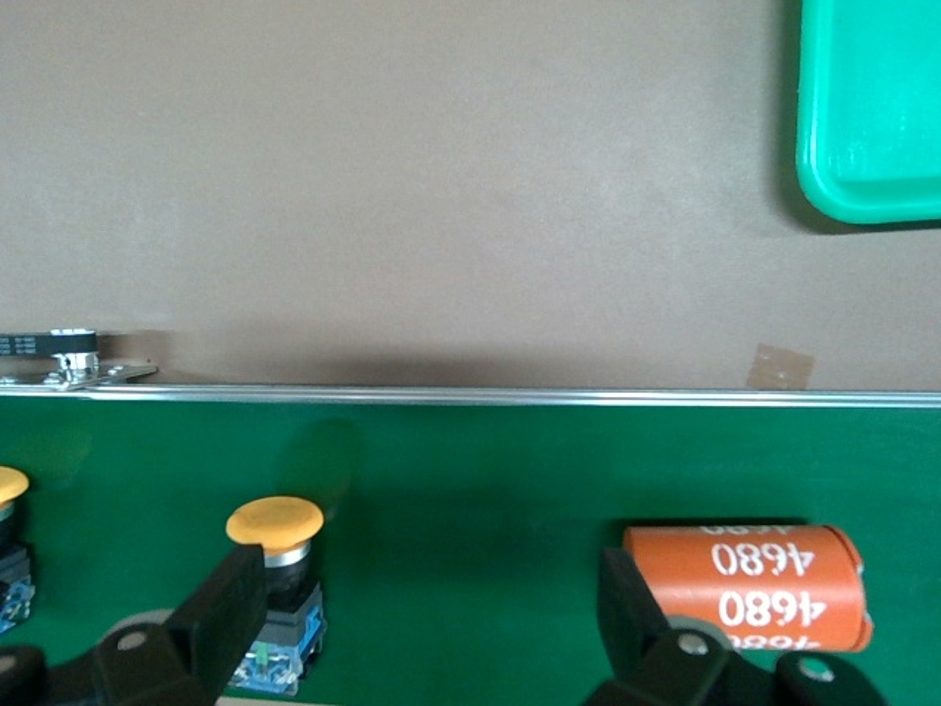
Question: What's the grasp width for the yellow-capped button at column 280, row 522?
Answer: 1.5 in

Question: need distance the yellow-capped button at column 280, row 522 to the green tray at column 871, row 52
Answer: 13.5 in

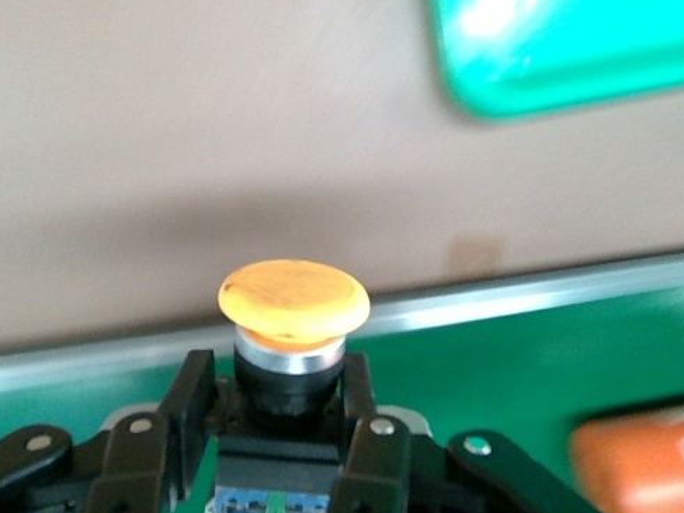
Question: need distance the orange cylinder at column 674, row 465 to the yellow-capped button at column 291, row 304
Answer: 8.0 in

